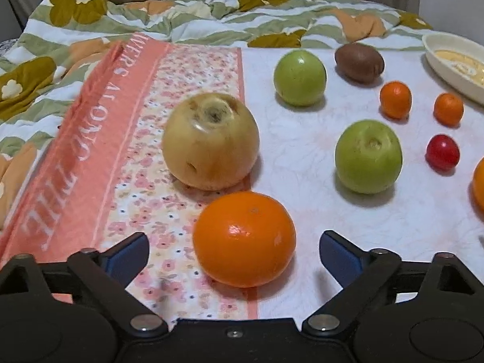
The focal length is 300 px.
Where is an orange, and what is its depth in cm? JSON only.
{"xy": [244, 238], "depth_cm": 15.2}
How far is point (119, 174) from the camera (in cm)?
24.3
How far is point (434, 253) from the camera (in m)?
0.173
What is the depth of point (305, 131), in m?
0.267
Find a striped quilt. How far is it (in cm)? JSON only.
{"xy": [34, 80], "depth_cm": 73.9}
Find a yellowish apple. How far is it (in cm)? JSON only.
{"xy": [211, 140], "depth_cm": 19.1}
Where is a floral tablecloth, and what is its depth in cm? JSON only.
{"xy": [316, 209], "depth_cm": 20.9}
